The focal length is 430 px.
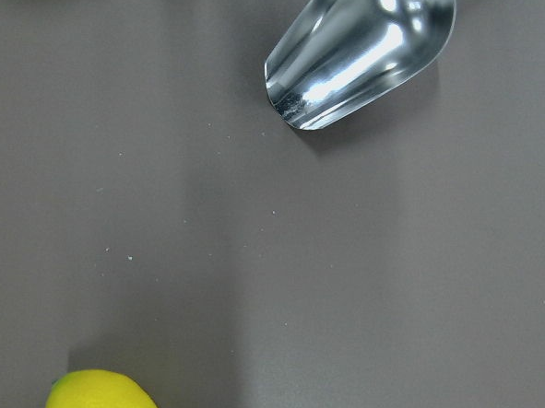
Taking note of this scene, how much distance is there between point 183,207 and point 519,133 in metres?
0.269

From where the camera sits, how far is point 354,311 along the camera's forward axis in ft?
1.069

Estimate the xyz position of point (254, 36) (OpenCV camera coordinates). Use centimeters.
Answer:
(-1.4, -13.5, 34.4)

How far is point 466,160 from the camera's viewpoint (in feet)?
1.086

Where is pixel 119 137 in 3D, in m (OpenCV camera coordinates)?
(-0.122, -0.053, 0.342)

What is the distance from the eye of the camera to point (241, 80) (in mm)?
342

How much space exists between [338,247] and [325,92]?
118 mm

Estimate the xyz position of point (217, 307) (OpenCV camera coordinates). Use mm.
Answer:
(-43, 80, 330)

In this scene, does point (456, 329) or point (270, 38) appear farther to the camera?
point (270, 38)

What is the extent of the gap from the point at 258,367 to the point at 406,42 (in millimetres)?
268

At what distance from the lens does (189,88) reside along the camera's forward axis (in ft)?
1.125

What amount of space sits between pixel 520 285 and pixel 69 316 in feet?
1.144

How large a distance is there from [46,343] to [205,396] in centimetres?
13.1

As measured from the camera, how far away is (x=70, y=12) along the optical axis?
351 mm

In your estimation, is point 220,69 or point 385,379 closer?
point 385,379

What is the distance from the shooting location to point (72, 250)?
0.337m

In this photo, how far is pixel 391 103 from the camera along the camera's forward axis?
1.099 ft

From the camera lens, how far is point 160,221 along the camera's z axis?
0.336 meters

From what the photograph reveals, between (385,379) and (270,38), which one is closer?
(385,379)

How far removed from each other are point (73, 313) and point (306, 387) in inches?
7.48

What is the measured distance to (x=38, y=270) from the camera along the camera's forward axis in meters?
0.337
